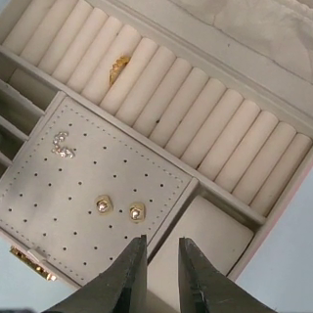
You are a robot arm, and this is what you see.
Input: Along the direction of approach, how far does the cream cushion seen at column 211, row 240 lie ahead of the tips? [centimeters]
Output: ~4.7 centimeters
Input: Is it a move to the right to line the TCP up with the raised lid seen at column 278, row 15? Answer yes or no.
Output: Yes
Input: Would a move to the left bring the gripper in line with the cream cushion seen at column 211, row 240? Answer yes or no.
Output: No
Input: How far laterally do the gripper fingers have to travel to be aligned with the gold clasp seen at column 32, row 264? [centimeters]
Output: Left: 8.5 centimeters
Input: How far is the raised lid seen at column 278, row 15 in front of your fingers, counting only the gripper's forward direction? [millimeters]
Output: ~119 millimeters
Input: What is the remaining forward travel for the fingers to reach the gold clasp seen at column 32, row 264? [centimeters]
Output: ~4.3 centimeters
